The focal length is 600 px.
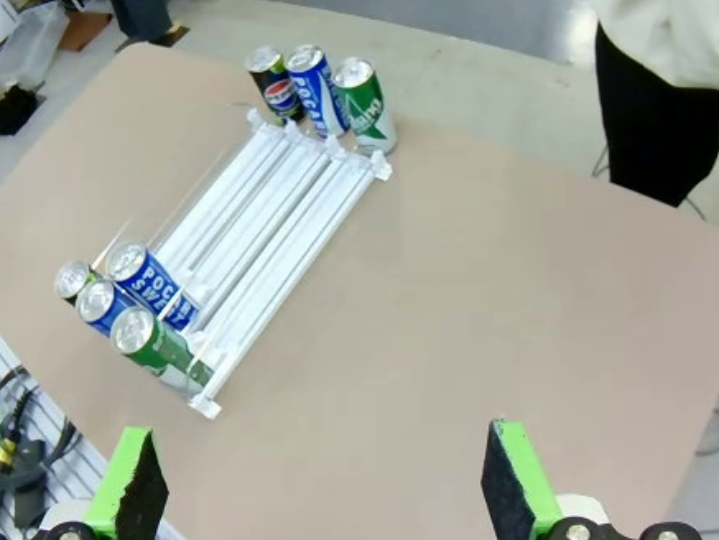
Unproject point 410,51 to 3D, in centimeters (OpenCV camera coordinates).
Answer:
(19.7, -82.2, 215.5)

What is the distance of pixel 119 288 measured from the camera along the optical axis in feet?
2.047

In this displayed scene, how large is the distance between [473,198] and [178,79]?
1.967 ft

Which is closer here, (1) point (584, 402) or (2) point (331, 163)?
(1) point (584, 402)

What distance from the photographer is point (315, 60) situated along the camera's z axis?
0.707 metres

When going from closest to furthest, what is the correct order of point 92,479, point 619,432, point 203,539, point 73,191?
point 619,432, point 203,539, point 92,479, point 73,191

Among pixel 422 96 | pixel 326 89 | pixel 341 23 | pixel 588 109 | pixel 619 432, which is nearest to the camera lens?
pixel 619 432

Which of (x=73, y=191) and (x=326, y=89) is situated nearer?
(x=326, y=89)

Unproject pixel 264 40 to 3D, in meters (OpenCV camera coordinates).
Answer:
(-0.412, -0.999, 2.453)

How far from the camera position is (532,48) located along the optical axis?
6.561ft

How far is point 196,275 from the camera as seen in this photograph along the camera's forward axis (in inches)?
29.59

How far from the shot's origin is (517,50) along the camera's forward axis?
79.36 inches

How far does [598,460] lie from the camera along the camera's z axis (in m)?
0.521

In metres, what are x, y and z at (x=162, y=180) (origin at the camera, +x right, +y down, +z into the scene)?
(-0.302, -0.136, 0.874)

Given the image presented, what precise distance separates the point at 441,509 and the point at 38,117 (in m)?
2.969

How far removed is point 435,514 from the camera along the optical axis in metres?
0.539

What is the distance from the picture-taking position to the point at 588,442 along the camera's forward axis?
1.747 feet

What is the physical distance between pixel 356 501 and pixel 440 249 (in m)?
0.293

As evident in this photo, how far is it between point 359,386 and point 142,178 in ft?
1.659

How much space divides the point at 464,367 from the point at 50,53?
127.68 inches

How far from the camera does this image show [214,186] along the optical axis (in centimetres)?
81.9

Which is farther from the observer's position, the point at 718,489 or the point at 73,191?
the point at 718,489

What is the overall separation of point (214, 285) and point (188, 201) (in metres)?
0.166
